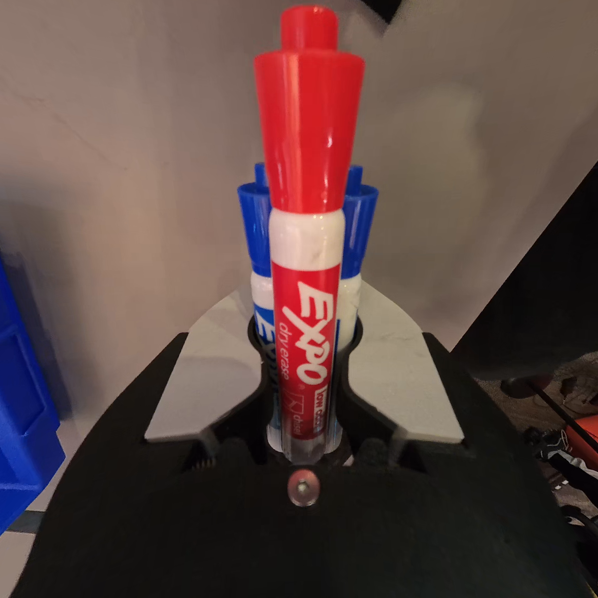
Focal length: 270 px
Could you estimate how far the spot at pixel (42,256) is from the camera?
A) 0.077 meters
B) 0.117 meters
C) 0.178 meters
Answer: C
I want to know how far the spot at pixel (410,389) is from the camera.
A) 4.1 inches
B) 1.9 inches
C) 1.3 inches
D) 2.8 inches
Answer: D
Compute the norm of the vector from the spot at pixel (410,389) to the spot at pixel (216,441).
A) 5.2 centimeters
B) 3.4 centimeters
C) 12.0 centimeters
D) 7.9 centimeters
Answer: A
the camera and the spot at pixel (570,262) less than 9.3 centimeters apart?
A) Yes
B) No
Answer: B
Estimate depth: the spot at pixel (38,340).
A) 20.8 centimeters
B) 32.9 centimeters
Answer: A
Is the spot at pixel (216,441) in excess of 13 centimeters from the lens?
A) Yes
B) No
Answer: B
